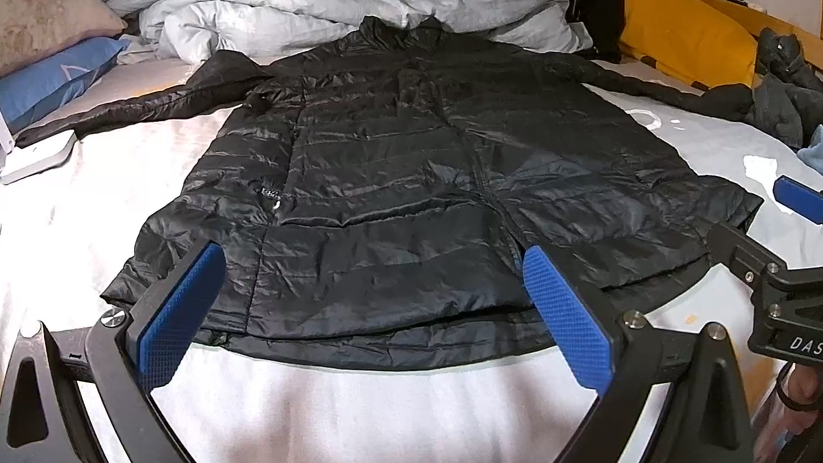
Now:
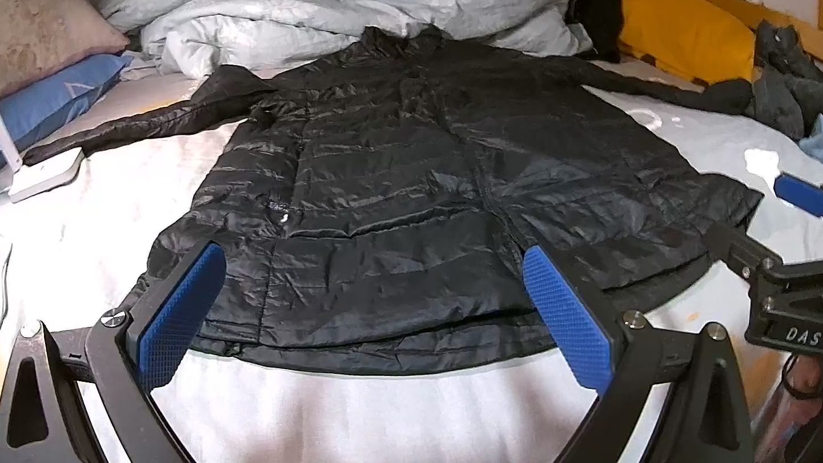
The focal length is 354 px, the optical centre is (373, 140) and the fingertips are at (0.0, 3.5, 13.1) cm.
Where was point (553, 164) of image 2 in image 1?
[553, 160]
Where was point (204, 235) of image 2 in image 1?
[194, 220]
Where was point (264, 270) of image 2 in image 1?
[254, 258]
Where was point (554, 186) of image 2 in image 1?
[553, 182]
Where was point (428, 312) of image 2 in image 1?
[423, 306]
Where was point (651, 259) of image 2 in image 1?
[651, 260]
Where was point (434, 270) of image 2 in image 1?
[429, 263]
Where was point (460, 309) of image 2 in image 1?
[455, 304]
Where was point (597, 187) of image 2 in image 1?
[596, 184]
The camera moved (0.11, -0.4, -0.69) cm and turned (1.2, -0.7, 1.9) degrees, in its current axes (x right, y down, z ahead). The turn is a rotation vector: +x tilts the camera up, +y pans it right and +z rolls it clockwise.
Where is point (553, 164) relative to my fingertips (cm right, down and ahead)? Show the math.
In image 1: (553, 160)
Lens distortion: too large to triangulate
Depth by eye ~ 29.6 cm
Right of the camera ~ 16.7 cm
Down from the camera ~ 2.3 cm
Offset = (right, down, depth) - fingertips = (16.7, 2.3, 29.6) - (0.0, 3.5, 13.1) = (16.7, -1.2, 16.5) cm
Between the fingers? no
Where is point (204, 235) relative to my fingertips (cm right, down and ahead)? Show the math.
In image 1: (194, 220)
Lens distortion: too large to triangulate
Depth by eye ~ 25.1 cm
Right of the camera ~ -13.4 cm
Down from the camera ~ 7.6 cm
Offset = (right, down, depth) - fingertips = (-13.4, 7.6, 25.1) - (0.0, 3.5, 13.1) = (-13.4, 4.1, 12.0) cm
Between the fingers? no
